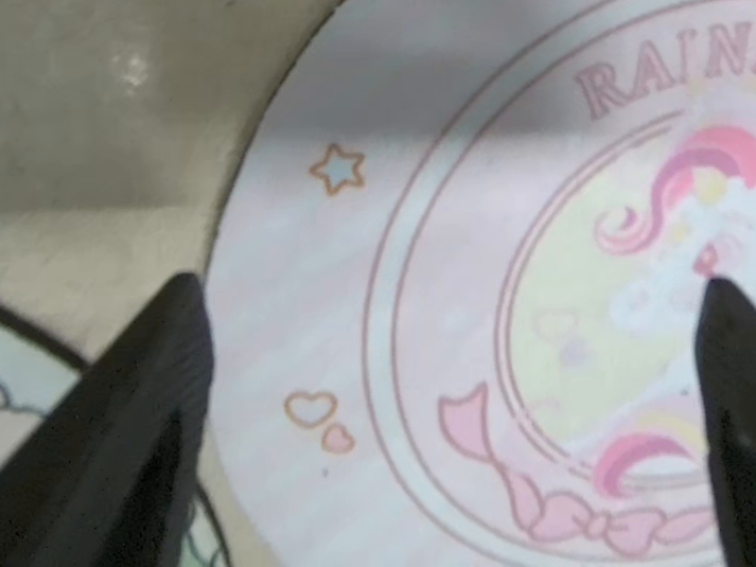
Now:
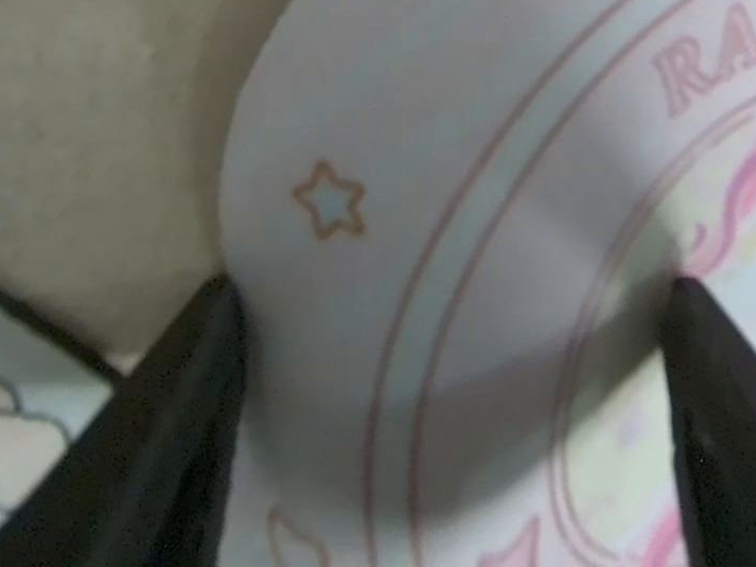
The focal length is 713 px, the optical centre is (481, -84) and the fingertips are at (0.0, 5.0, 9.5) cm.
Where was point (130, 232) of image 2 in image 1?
[100, 247]
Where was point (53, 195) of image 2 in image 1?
[33, 221]
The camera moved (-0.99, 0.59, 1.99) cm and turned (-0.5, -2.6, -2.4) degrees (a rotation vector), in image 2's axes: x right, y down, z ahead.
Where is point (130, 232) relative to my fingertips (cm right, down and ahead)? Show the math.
Match in image 1: (100, 247)
Lens distortion: small, but non-square pixels can throw off triangulation
Estimated depth ≈ 8.3 cm
Right of the camera ≈ -4.1 cm
Down from the camera ≈ 3.5 cm
From the fingertips = (right, down, depth) - fingertips = (-4.1, 3.5, 8.3) - (0.0, 5.0, 9.5) = (-4.1, -1.5, -1.2) cm
Would the fingertips close on that exact spot? no
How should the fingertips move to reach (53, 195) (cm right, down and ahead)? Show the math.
Match in image 1: (33, 221)
Lens distortion: small
Without the rotation = (33, 221) rotated by (0.5, 2.6, 2.4) degrees = (67, 188)
Disparity in x = 67 - 53 = 14 px
Pixels from centre = 67 - 481 = -414 px
Depth = (focal length × move right - pixels from centre × move ahead) / disparity = (713 × (-0.99) - (-414) × 1.99) / 14 = (-705.87 - (-823.86)) / 14 = 117.99 / 14 = 8.4 cm
Right of the camera ≈ -5.1 cm
Down from the camera ≈ 3.1 cm
From the fingertips = (right, down, depth) - fingertips = (-5.1, 3.1, 8.4) - (0.0, 5.0, 9.5) = (-5.1, -1.9, -1.1) cm
Would the fingertips close on that exact spot? no
